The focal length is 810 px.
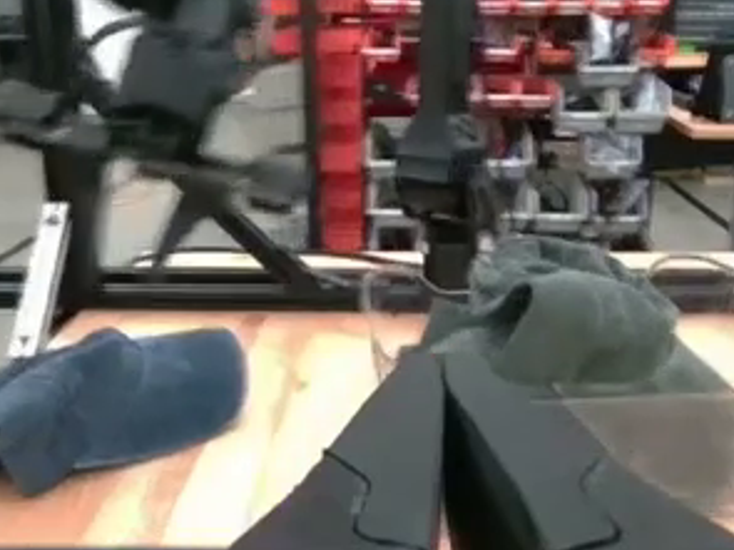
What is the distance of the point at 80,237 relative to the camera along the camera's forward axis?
2.448ft

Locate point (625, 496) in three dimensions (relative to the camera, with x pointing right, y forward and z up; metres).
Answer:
(0.021, 0.066, -0.018)

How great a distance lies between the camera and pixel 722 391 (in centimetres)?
43.7

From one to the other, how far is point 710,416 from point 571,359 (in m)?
0.089

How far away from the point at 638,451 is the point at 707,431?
0.129ft

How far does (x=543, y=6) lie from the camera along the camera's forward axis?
7.008ft

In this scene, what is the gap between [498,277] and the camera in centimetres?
47.1

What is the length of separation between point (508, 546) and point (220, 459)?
18.63 inches

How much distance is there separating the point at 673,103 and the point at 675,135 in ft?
0.383

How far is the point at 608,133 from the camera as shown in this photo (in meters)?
2.158

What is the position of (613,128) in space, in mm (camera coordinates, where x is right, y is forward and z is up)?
(661, 2143, 396)

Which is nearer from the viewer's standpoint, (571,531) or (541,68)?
(571,531)

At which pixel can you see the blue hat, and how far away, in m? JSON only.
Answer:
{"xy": [93, 396], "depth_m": 0.507}

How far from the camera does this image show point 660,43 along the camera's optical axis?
7.161ft

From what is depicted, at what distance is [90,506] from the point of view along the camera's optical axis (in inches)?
18.67

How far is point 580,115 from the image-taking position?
2.147m

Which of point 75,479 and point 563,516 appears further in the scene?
point 75,479

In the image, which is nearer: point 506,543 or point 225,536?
point 506,543
